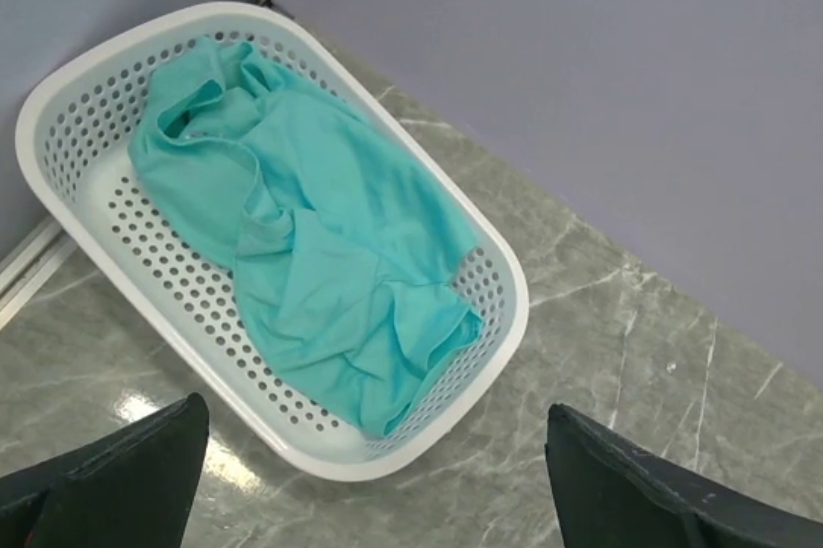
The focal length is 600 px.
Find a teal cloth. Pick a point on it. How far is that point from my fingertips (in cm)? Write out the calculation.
Where the fingertips would meet: pixel (374, 415), depth ~ 14.9 cm
Teal cloth: pixel (341, 238), depth ~ 45.7 cm
Ahead = object depth - fingertip depth = 45.7 - 14.9 = 30.8 cm
Right of the fingertips ~ -3.7 cm
Down from the fingertips ~ -9.9 cm
Distance = sqrt(ahead**2 + right**2 + down**2) = sqrt(30.8**2 + (-3.7)**2 + (-9.9)**2) = 32.6 cm
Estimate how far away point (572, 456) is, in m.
0.13
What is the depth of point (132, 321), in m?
0.45
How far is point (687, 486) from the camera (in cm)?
9.2
